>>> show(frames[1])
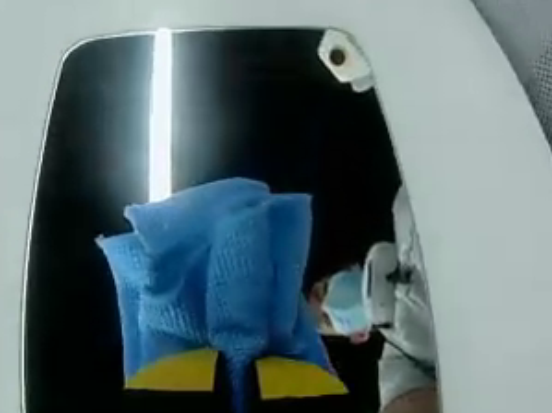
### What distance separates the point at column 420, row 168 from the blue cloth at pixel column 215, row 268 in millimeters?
Approx. 110 mm

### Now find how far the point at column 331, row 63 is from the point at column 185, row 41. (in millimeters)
Approx. 77 mm

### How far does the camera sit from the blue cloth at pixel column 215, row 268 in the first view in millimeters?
Approx. 121 mm

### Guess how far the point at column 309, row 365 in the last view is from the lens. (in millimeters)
Approx. 105 mm

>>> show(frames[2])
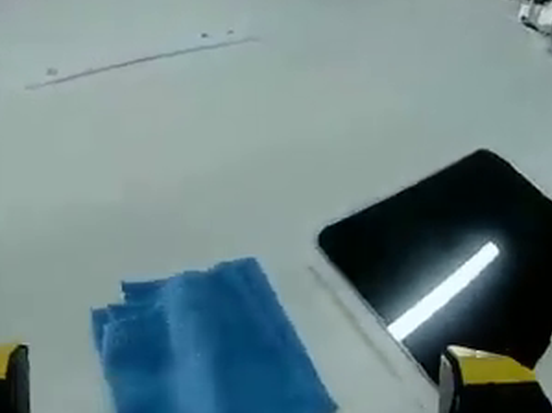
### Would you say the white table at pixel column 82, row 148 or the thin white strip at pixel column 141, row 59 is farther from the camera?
The thin white strip

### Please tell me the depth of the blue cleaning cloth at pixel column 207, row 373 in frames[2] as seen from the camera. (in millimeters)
Approx. 177 mm

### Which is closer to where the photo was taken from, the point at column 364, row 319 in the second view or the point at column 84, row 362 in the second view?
The point at column 84, row 362 in the second view

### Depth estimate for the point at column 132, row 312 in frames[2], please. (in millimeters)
Approx. 201 mm

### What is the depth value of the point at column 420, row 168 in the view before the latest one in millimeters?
Approx. 177 mm

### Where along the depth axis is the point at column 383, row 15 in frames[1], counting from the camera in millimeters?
Approx. 219 mm

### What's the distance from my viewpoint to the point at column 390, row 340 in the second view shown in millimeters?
Approx. 214 mm

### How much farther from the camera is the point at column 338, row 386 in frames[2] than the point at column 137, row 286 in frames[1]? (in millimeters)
75 mm

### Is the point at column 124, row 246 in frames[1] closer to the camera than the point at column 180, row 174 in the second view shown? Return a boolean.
True

